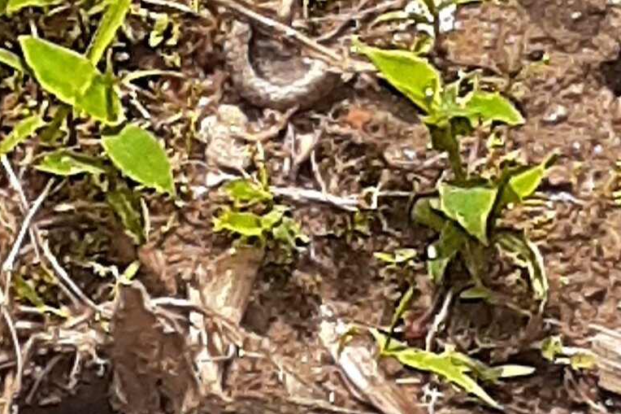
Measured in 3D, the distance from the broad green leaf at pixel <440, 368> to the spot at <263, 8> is 2 inches.
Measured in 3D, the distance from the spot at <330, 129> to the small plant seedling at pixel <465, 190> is 1 inch.
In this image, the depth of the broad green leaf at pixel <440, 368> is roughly 10 inches.
